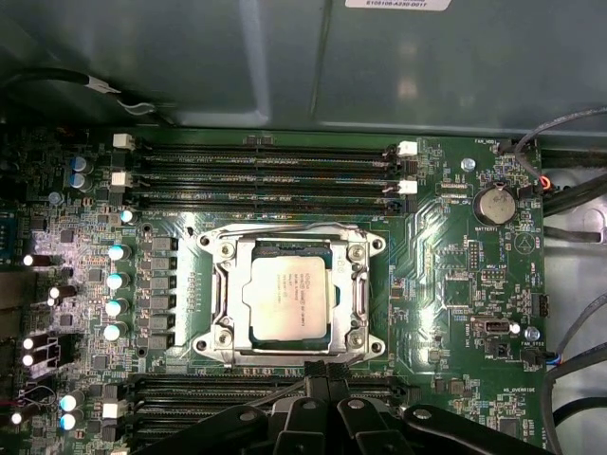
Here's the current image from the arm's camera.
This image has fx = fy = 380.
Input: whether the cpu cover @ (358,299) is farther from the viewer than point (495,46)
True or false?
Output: true
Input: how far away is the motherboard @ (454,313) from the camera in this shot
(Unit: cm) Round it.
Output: 21 cm
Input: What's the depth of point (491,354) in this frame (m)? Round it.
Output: 0.21 m
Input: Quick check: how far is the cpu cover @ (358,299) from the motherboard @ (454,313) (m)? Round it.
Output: 0.06 m
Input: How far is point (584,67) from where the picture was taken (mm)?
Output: 142 mm
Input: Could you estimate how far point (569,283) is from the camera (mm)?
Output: 225 mm
